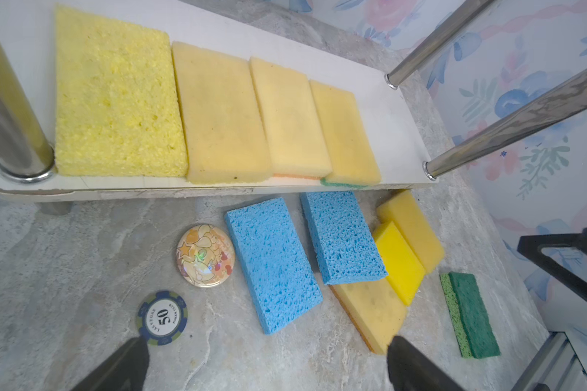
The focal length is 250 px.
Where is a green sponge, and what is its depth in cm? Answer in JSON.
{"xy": [452, 302], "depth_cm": 39.2}
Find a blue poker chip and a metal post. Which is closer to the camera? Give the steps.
Blue poker chip: pixel (162, 316), depth ≈ 21.1 cm
Metal post: pixel (546, 107), depth ≈ 27.5 cm
Compare the depths: 21.1 < 27.5
Answer: blue poker chip
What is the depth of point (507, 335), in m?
0.45
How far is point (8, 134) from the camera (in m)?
0.12
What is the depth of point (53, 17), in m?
0.19
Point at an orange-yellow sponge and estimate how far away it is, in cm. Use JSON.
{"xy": [400, 211], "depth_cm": 37.8}
